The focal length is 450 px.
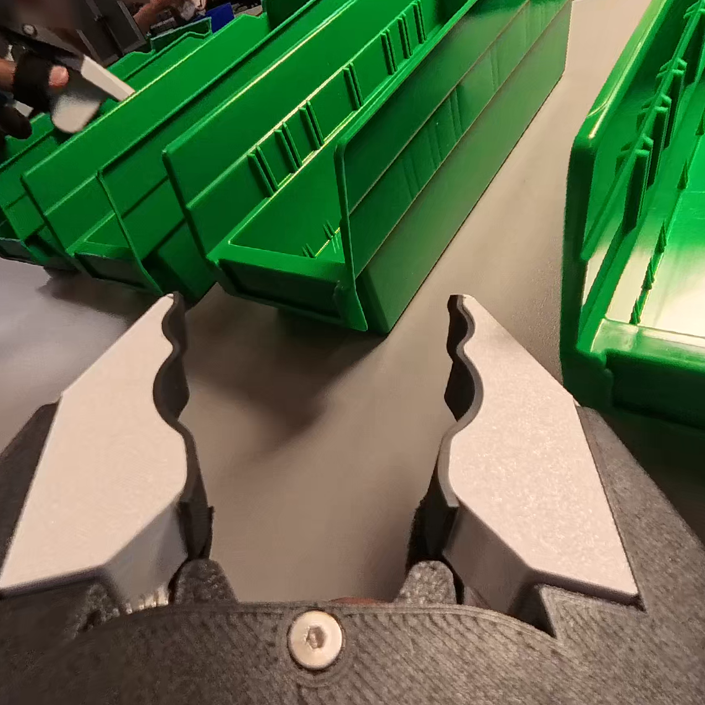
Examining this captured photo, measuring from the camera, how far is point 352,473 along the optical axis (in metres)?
0.180

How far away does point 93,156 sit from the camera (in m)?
0.294

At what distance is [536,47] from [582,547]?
0.966 feet

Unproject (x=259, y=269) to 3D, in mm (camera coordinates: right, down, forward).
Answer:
(-46, -40, 204)

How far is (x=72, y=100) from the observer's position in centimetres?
32.8

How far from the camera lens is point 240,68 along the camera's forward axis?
0.866 feet

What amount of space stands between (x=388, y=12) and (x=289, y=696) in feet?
1.166

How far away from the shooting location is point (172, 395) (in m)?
0.101

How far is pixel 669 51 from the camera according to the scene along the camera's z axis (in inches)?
5.38

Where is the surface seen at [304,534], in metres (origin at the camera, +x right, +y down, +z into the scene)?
(-0.020, 0.068, 0.170)

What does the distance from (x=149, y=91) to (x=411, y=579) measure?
0.377m

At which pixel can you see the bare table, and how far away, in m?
[304, 464], 0.189 m

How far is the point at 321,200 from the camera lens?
0.271m

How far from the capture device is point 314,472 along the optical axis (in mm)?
185

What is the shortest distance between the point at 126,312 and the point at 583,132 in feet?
1.010

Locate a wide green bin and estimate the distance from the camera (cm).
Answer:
(648,148), 12.5 cm
